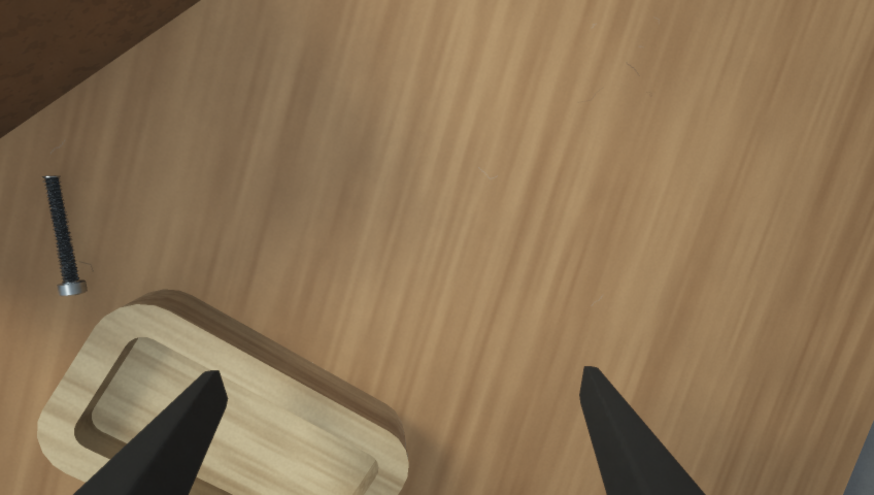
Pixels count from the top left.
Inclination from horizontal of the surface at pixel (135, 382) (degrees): 0
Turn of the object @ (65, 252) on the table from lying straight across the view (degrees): 86
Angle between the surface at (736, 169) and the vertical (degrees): 90
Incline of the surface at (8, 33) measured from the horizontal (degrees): 90
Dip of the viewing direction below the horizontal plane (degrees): 78
